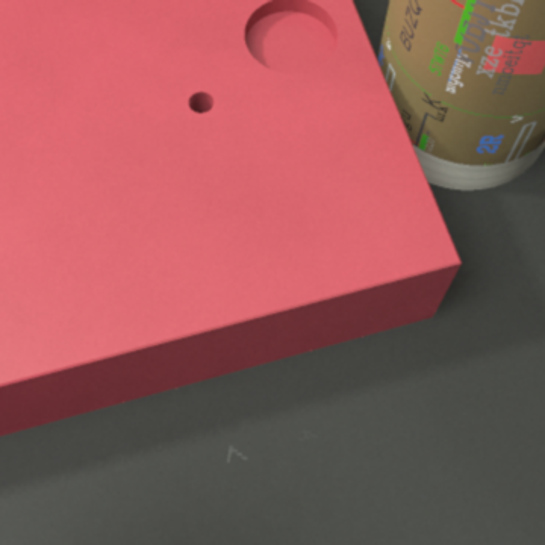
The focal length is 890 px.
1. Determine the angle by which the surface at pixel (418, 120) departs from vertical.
about 0°
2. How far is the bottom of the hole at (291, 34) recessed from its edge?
about 0.6 cm
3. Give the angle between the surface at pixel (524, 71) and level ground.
about 90°
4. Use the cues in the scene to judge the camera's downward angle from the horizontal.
about 66°
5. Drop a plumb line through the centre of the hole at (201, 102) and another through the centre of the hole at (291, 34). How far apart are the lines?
about 3.4 cm
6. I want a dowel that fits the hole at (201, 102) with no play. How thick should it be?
about 0.7 cm
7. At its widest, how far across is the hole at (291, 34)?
about 2.7 cm
